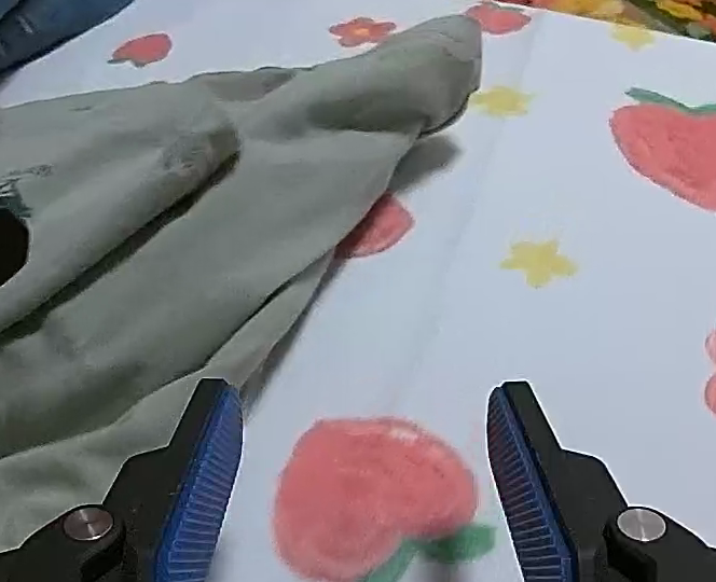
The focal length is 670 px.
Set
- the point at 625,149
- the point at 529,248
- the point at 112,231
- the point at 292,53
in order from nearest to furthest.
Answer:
the point at 112,231, the point at 529,248, the point at 625,149, the point at 292,53

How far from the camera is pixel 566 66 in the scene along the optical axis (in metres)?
0.291

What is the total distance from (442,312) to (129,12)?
0.947ft

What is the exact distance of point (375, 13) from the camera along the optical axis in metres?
0.336

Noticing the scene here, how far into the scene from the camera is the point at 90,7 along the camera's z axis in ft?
1.137

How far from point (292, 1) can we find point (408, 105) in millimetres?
181

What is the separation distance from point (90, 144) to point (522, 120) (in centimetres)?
17.4

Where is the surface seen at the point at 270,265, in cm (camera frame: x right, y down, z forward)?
(-2.4, -0.7, 18.5)

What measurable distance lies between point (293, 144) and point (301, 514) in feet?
0.358

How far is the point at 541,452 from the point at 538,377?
0.284 ft

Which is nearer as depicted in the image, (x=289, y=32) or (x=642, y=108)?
(x=642, y=108)

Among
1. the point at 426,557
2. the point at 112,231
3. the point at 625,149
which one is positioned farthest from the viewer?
the point at 625,149

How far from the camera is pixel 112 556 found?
0.249 feet

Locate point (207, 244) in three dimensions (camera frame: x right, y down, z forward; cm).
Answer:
(-4.1, -1.3, 18.3)

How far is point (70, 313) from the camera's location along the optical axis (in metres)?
0.164

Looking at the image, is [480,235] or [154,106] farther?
[154,106]

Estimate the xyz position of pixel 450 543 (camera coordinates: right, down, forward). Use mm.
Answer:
(21, 59, 150)

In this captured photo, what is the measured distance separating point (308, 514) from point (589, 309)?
0.102 m

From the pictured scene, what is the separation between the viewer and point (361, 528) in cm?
15.4

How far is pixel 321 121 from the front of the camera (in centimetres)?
20.7

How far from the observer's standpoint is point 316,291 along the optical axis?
206 mm

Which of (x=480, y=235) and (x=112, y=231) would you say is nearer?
(x=112, y=231)

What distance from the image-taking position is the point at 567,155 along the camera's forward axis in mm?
246
